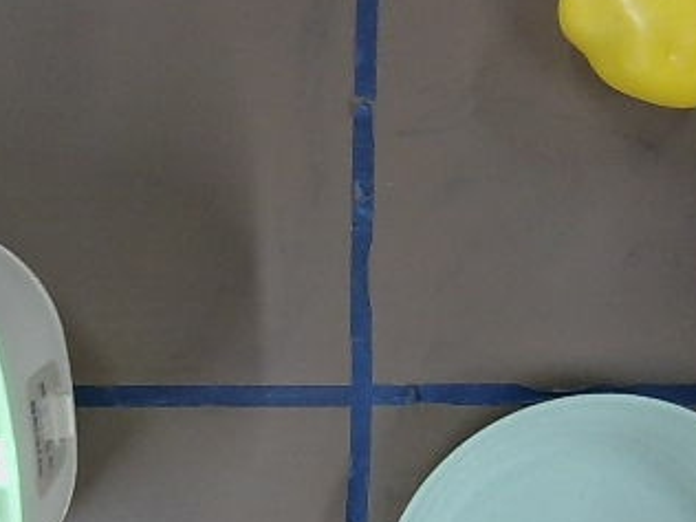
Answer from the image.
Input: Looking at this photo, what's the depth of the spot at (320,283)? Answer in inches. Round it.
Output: approx. 19 inches
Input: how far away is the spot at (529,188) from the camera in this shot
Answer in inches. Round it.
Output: approx. 19 inches
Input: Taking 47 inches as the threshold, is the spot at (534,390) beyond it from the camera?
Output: no
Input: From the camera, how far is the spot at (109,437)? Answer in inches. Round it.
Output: approx. 18 inches
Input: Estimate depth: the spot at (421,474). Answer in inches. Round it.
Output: approx. 19 inches
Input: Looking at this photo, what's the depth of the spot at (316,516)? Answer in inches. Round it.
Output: approx. 19 inches
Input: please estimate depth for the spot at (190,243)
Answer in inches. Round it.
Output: approx. 18 inches
